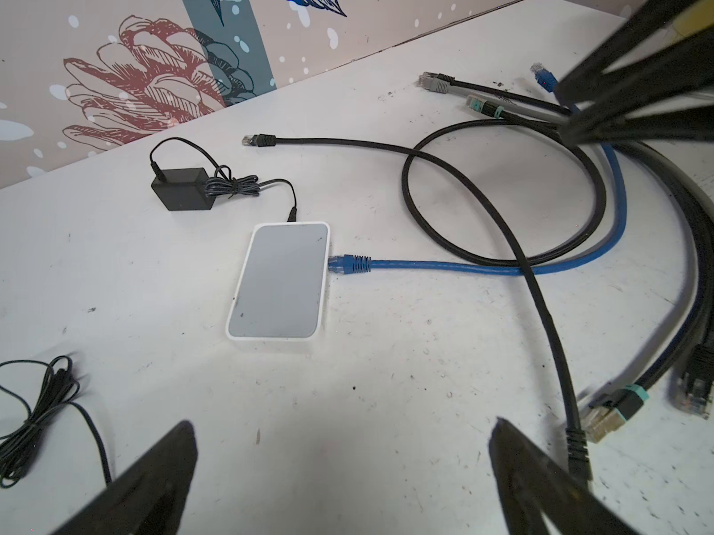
Find the depth of pixel 178,351.
227 millimeters
Find the depth of pixel 229,265.
270 millimeters
Find the depth of pixel 213,428.
196 millimeters
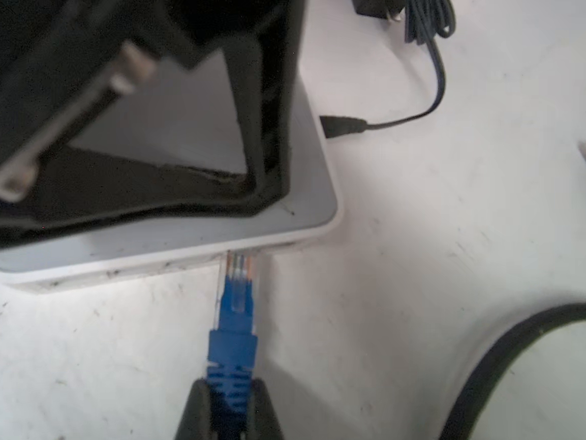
Find the depth of pixel 125,406.
90 millimeters
Find the depth of pixel 318,203.
110 millimeters
Find the depth of pixel 475,58.
215 millimeters
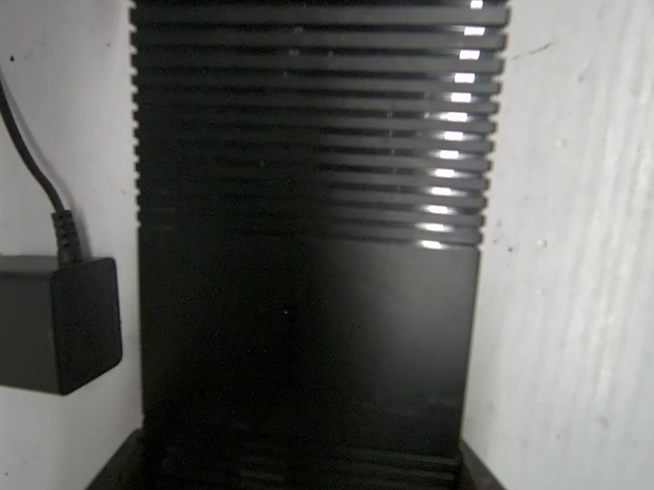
Find the depth of pixel 260,265.
73 millimeters
Find the depth of pixel 212,191.
71 millimeters
Find the depth of pixel 289,73.
66 millimeters
